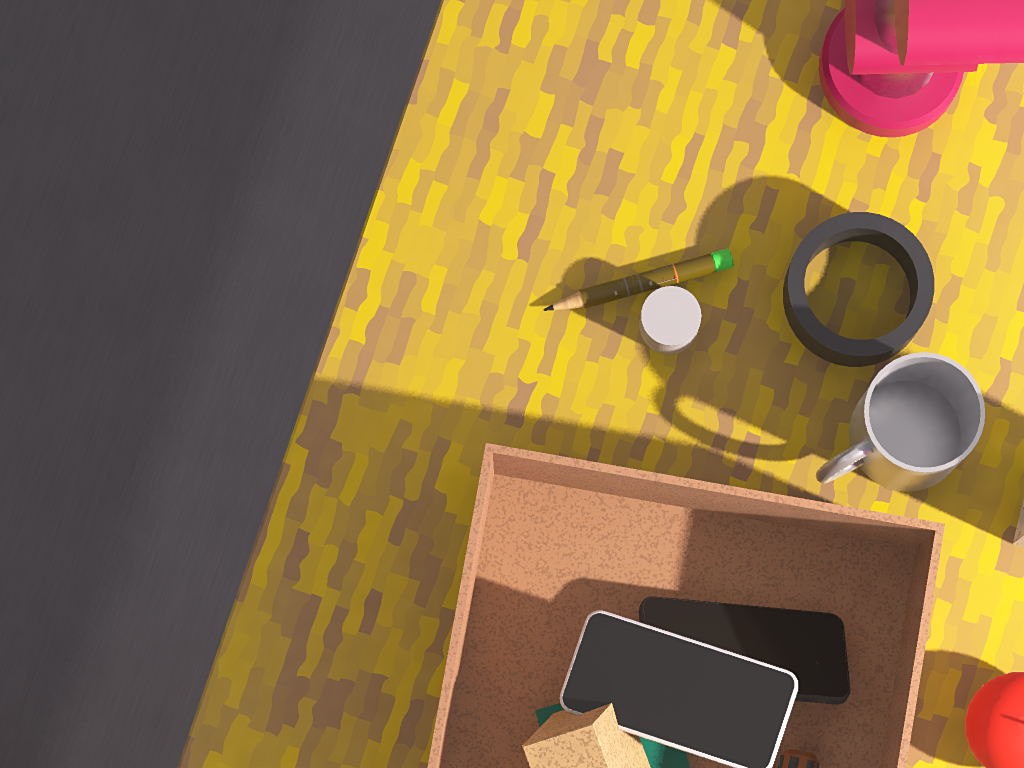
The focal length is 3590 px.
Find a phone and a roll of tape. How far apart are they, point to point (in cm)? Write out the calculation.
Phone: pixel (680, 691), depth ≈ 233.6 cm
Roll of tape: pixel (882, 238), depth ≈ 242.7 cm
Difference in the image plane ≈ 33.0 cm
Depth difference = 242.7 − 233.6 = 9.1 cm
Total distance = √(difference in the image plane² + depth difference²) = √(33.0² + 9.1²) = 34.2 cm
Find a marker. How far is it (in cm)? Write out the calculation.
Location: (647, 281)
Edge pixels: (544, 309), (731, 257)
Apparent size = √((731 − 544)² + (309 − 257)²) = 194 px
Physical size ≈ 13.2 cm
Depth = focal length × physical size ÷ apparent size = 3590 × 13.2 ÷ 194 = 244.3 cm
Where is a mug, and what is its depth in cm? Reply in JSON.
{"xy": [912, 424], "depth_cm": 243.5}
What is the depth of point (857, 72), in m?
2.319
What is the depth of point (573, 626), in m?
2.417
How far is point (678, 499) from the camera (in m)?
2.389
